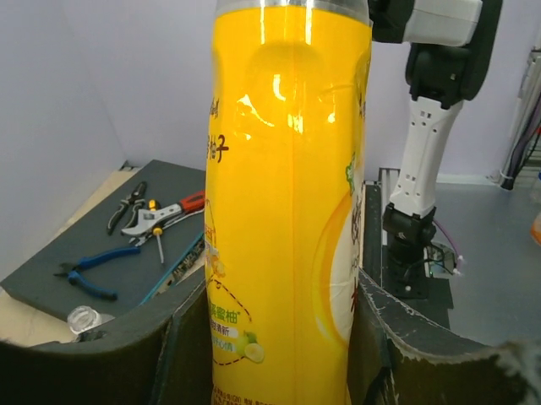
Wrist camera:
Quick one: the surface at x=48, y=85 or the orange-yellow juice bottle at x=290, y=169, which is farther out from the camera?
surface at x=48, y=85

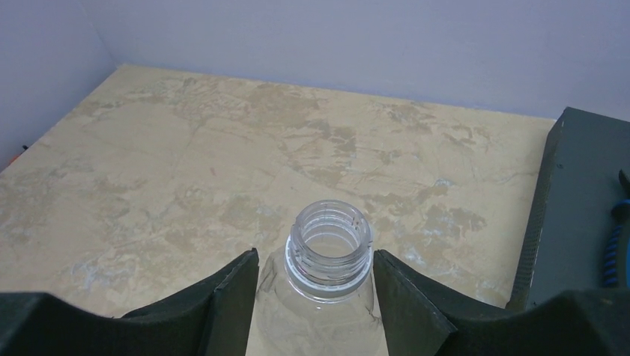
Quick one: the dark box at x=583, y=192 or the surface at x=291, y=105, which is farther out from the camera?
surface at x=291, y=105

